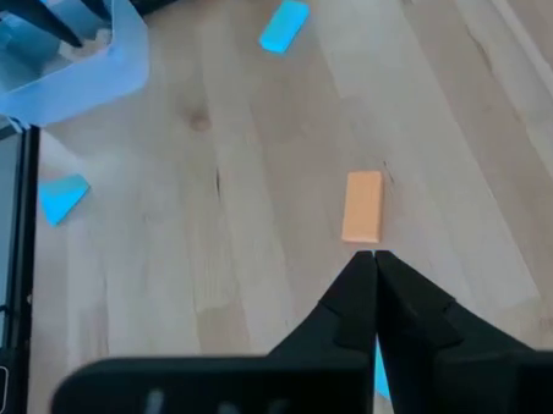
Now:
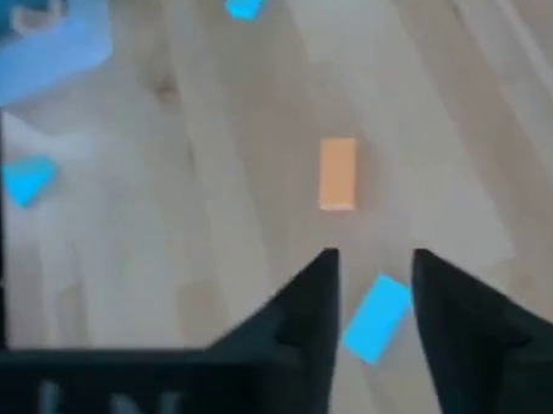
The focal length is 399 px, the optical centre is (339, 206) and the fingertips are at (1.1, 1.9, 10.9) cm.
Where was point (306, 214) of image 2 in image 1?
[329, 245]
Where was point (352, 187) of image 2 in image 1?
[377, 221]
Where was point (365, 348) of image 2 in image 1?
[381, 386]
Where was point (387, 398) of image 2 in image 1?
out of view
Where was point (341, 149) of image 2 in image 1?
[367, 182]
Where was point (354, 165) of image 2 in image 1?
[379, 199]
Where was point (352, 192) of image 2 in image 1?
[377, 225]
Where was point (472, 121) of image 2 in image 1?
[497, 160]
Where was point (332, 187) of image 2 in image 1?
[356, 219]
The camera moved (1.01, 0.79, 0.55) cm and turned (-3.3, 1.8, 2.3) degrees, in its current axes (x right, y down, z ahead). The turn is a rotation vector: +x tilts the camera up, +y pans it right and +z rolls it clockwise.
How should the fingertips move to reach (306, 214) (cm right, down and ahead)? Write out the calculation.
In image 1: (329, 245)
Lens distortion: small
Corrected for the turn = (329, 245) rotated by (3.3, -1.8, -2.3) degrees = (318, 223)
Shift in x = 318 - 306 = 12 px
Pixels from centre = 318 - 339 = -21 px
Depth = (focal length × move right - pixels from centre × move ahead) / shift = (399 × 1.01 - (-21) × 0.55) / 12 = (402.99 - (-11.55)) / 12 = 414.54 / 12 = 34.5 cm
Right of the camera = (x - centre x) × depth / focal length = (306 - 339) × 34.5 / 399 = -2.9 cm
Down from the camera = (y - centre y) × depth / focal length = (214 - 206) × 34.5 / 399 = 0.7 cm
From the fingertips = (right, down, depth) - fingertips = (-2.9, 0.7, 34.5) - (1.1, 1.9, 10.9) = (-4.0, -1.2, 23.6) cm
Between the fingers? no
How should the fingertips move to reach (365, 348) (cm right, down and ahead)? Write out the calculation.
In image 1: (381, 386)
Lens distortion: small
Corrected for the turn = (381, 386) rotated by (3.3, -1.8, -2.3) degrees = (374, 357)
Shift in x = 374 - 365 = 9 px, too small to triangulate
Depth ≈ 29.5 cm
Right of the camera = (x - centre x) × depth / focal length = (365 - 339) × 29.5 / 399 = 1.9 cm
Down from the camera = (y - centre y) × depth / focal length = (348 - 206) × 29.5 / 399 = 10.5 cm
From the fingertips = (right, down, depth) - fingertips = (1.9, 10.5, 29.5) - (1.1, 1.9, 10.9) = (0.8, 8.6, 18.6) cm
Between the fingers? no
